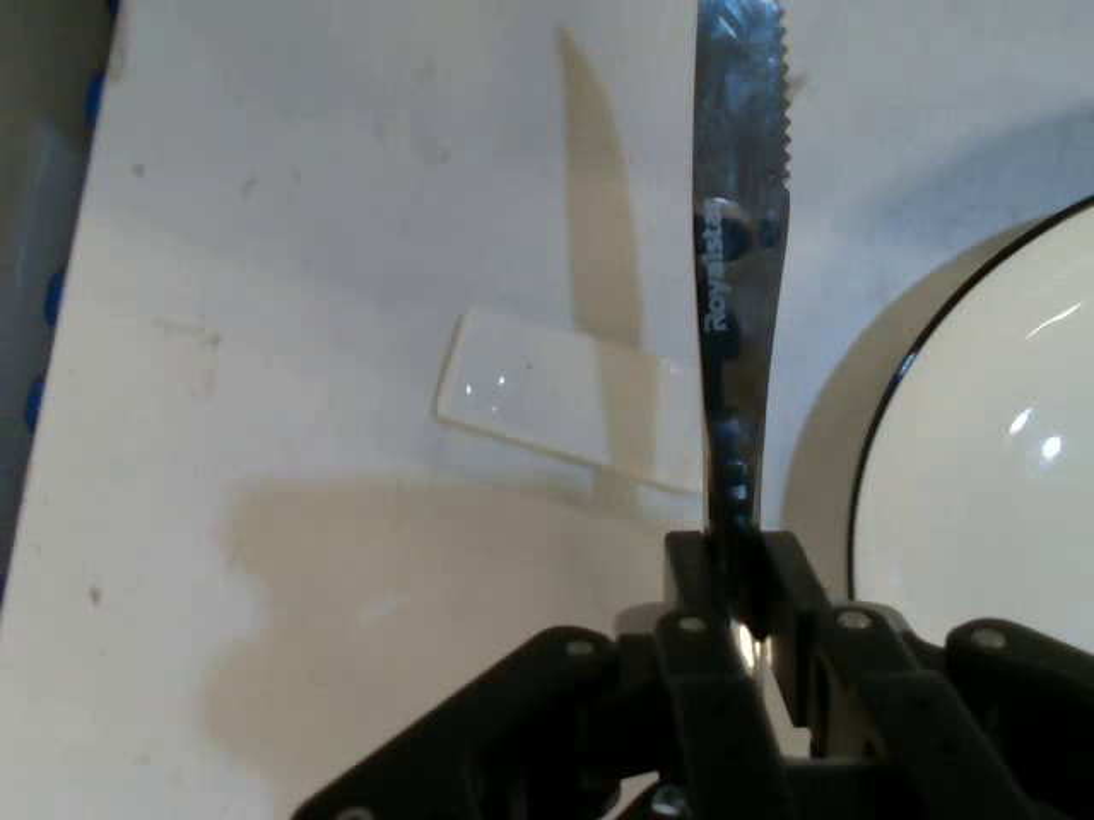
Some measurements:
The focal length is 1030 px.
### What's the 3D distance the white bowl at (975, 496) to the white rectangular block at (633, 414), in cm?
8.9

